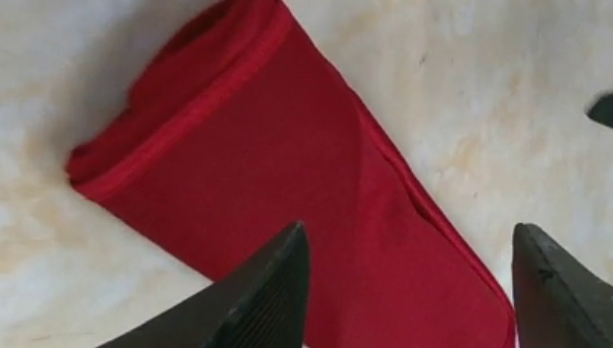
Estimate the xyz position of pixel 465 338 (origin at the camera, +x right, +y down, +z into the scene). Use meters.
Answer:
(0.080, 0.082, 0.324)

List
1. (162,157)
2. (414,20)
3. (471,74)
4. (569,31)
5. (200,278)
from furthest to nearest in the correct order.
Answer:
(569,31) > (471,74) > (414,20) > (200,278) > (162,157)

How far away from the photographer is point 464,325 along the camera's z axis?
0.32 m

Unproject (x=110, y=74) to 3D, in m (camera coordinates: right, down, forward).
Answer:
(-0.060, -0.031, 0.215)

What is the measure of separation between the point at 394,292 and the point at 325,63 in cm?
11.2

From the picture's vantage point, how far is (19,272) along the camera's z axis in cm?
21.9

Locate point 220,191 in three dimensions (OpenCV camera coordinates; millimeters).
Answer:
(-28, 6, 226)

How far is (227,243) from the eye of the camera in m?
0.24

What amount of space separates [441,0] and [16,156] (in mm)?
179

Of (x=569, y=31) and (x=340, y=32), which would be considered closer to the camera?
(x=340, y=32)

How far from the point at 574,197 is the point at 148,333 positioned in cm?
36.9

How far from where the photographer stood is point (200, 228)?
230mm

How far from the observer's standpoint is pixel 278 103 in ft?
0.73

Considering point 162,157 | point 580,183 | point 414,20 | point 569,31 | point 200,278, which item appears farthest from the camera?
point 580,183

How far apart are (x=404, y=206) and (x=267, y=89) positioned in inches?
3.77

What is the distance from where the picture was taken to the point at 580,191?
408 millimetres

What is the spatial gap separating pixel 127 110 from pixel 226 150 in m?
0.03

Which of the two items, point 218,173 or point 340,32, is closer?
point 218,173

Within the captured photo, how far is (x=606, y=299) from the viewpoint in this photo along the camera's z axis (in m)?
0.09

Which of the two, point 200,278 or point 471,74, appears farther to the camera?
point 471,74

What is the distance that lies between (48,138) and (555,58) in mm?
261

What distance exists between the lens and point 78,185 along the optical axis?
20.8 centimetres

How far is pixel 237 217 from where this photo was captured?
0.23 m
